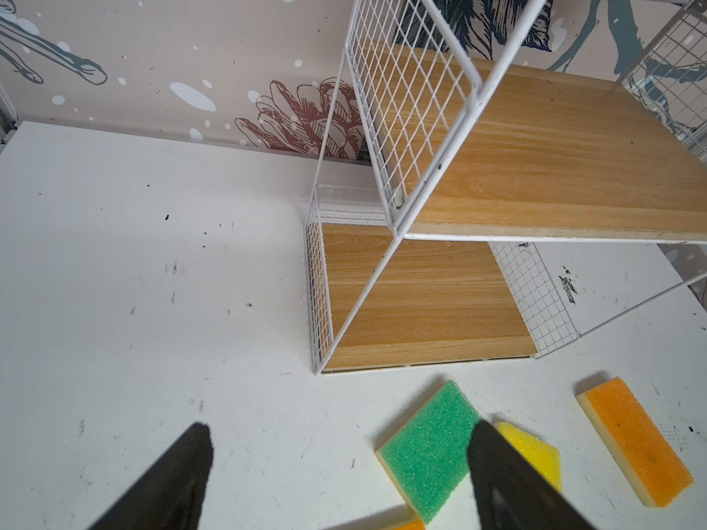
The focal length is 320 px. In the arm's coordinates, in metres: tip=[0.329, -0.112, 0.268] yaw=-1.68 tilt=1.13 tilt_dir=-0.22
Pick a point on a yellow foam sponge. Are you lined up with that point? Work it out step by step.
Yellow foam sponge: at (535, 450)
Going straight down, the gripper lands at: (270, 489)
Gap right in the picture ≈ 0.279 m
Gap up in the picture ≈ 0.033 m
Picture right, in the arm's axes = (cos(yaw), sin(yaw)) = (cos(-1.68), sin(-1.68)) = (-0.109, -0.994)
Picture up, in the arm's axes = (-sin(yaw), cos(yaw)) = (0.994, -0.109)
Move = gap right × picture right + gap up × picture up = 0.279 × (-0.109, -0.994) + 0.033 × (0.994, -0.109) = (0.002, -0.281) m
Target = tip + move = (0.329, -0.112) + (0.002, -0.281) = (0.331, -0.393) m
Distance to move = √(0.002² + (-0.281)²) = 0.281 m
Lined up (within 0.02 m)? 0.281 ≥ 0.02, so no
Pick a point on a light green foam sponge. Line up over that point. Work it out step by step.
Light green foam sponge: at (423, 456)
Going straight down, the gripper lands at: (270, 489)
Gap right in the picture ≈ 0.147 m
Gap up in the picture ≈ 0.025 m
Picture right, in the arm's axes = (cos(yaw), sin(yaw)) = (cos(-1.68), sin(-1.68)) = (-0.109, -0.994)
Picture up, in the arm's axes = (-sin(yaw), cos(yaw)) = (0.994, -0.109)
Move = gap right × picture right + gap up × picture up = 0.147 × (-0.109, -0.994) + 0.025 × (0.994, -0.109) = (0.009, -0.149) m
Target = tip + move = (0.329, -0.112) + (0.009, -0.149) = (0.338, -0.261) m
Distance to move = √(0.009² + (-0.149)²) = 0.149 m
Already lined up (within 0.02 m)? 0.149 ≥ 0.02, so no
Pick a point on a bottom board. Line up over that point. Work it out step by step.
Bottom board: at (440, 310)
Going straight down, the gripper lands at: (270, 489)
Gap right in the picture ≈ 0.199 m
Gap up in the picture ≈ 0.182 m
Picture right, in the arm's axes = (cos(yaw), sin(yaw)) = (cos(-1.68), sin(-1.68)) = (-0.109, -0.994)
Picture up, in the arm's axes = (-sin(yaw), cos(yaw)) = (0.994, -0.109)
Move = gap right × picture right + gap up × picture up = 0.199 × (-0.109, -0.994) + 0.182 × (0.994, -0.109) = (0.159, -0.218) m
Target = tip + move = (0.329, -0.112) + (0.159, -0.218) = (0.488, -0.330) m
Distance to move = √(0.159² + (-0.218)²) = 0.270 m
Already lined up (within 0.02 m)? 0.270 ≥ 0.02, so no
